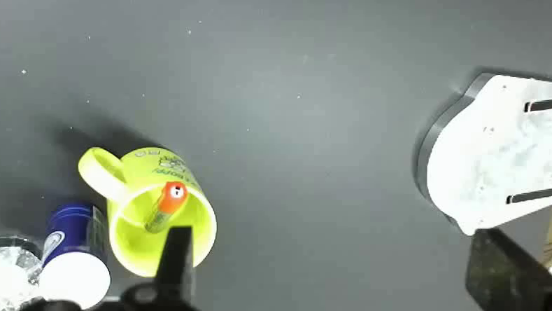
The range from the camera to point (262, 217) is 546 mm.
The Euclidean distance from point (288, 173) to the marker @ (169, 204) measures 179 mm.
Point (220, 120) sits deeper in the scene than the marker @ (169, 204), by 105 mm.
The depth gap between point (149, 120) and the farther point (514, 90) is 109 mm.
The camera is separated from point (288, 173) by 540 mm.
Measured point to point, point (473, 305) and point (149, 120) are 515 mm apart.
The distance between the lens and point (473, 305) is 713 mm.
